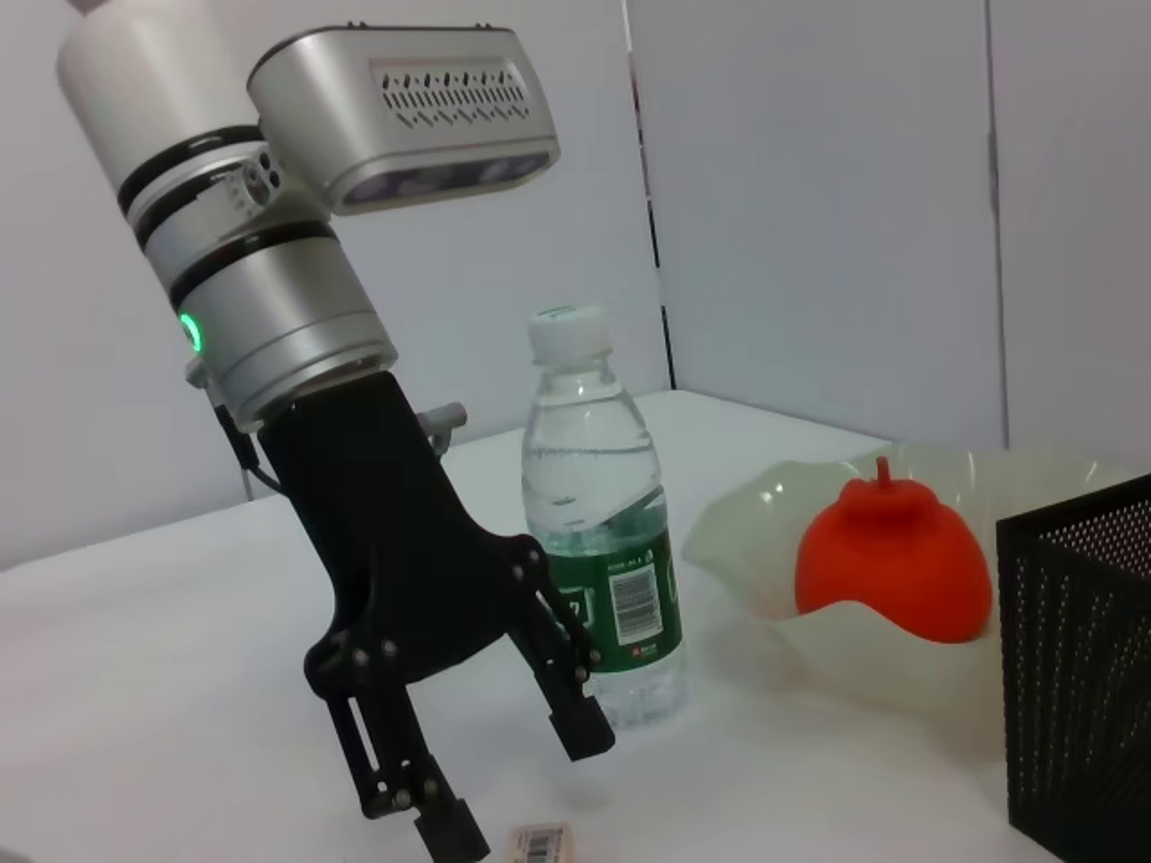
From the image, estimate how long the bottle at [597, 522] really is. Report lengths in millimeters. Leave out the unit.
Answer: 179
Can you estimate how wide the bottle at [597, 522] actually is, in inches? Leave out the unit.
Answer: 2.3
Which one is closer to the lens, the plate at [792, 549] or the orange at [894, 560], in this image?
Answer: orange
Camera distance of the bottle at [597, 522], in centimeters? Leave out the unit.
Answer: 43.8
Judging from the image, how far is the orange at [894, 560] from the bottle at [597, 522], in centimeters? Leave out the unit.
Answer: 13.9
